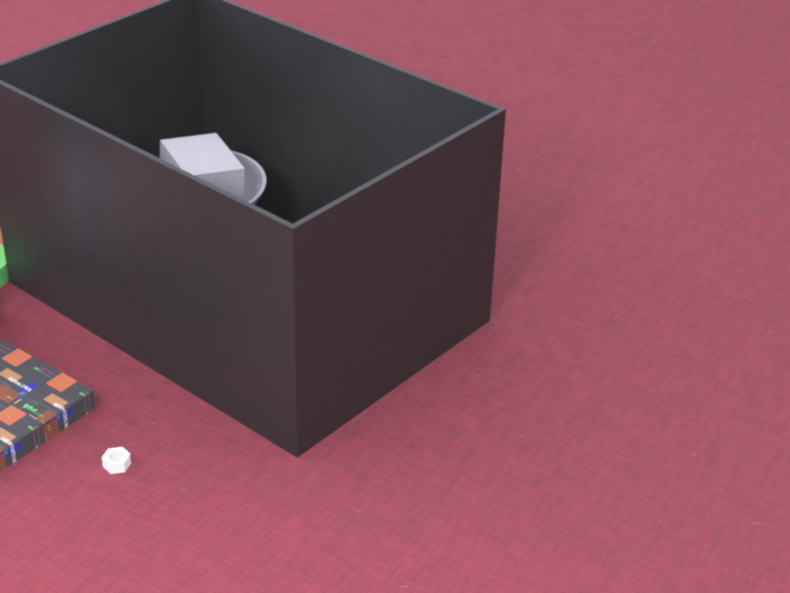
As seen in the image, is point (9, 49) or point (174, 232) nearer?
point (174, 232)

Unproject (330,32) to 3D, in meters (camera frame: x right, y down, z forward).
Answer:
(-0.084, -0.342, 1.852)

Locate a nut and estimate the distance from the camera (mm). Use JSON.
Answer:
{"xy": [116, 455], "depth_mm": 1154}

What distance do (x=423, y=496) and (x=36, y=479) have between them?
1.013 feet

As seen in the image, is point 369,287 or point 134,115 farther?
point 134,115

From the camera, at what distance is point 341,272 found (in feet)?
3.64

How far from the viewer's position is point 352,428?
1197mm

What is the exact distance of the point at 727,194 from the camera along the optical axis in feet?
5.03

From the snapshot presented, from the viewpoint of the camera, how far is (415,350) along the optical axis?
1245mm

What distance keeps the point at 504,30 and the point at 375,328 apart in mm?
803

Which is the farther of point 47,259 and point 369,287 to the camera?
point 47,259

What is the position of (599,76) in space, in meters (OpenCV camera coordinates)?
(0.253, -0.273, 1.765)

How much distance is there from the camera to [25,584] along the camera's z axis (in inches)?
41.03

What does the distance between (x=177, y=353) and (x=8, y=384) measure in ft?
0.47

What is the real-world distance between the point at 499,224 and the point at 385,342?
0.32m

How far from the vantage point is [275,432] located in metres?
1.17

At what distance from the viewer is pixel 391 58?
179.3 cm

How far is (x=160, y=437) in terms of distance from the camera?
1.18 metres
